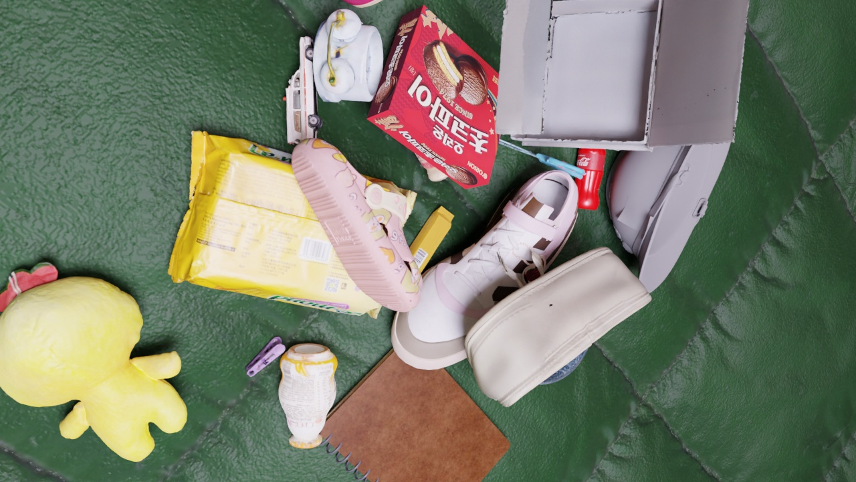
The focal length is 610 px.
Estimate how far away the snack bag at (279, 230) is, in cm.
64.7
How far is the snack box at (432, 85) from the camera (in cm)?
67.7
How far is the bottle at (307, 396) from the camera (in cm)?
67.9
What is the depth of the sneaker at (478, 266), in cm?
70.1
